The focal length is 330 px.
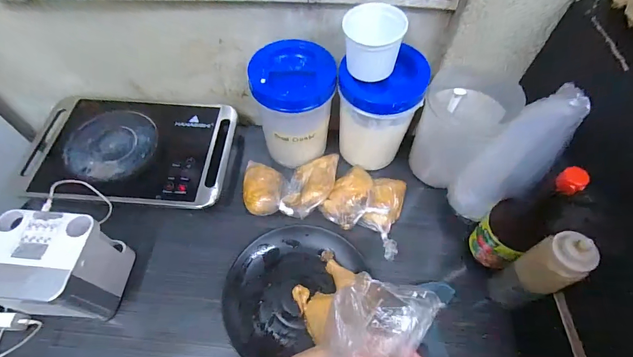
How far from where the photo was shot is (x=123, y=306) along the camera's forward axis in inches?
24.84

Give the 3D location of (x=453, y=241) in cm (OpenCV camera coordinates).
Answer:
(32.8, 15.2, 79.3)

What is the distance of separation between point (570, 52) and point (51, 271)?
36.79 inches

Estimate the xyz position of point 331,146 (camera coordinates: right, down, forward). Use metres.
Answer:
(0.036, -0.078, 0.816)

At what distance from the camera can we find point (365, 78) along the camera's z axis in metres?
0.612

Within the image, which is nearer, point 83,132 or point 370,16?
point 370,16

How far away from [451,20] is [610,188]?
0.385 metres

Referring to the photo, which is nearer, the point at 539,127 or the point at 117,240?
the point at 539,127

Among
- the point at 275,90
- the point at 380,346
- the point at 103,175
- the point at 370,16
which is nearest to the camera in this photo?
the point at 380,346

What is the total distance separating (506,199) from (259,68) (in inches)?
19.57

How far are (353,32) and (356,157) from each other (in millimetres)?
278

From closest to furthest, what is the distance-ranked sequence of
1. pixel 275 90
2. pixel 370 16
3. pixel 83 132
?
pixel 370 16 < pixel 275 90 < pixel 83 132

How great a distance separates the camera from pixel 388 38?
55.0cm

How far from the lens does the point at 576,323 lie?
0.495 meters

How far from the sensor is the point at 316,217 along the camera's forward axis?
71.8 cm

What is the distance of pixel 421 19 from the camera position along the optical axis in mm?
666

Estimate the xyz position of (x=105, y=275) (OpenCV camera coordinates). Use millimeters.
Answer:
(-350, 161, 543)

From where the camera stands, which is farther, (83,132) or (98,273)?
(83,132)

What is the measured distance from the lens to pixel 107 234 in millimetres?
638

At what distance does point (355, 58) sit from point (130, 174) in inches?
20.40

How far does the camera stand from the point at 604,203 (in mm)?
463

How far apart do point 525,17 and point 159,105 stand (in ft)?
2.559

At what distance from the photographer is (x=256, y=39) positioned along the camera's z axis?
2.241ft
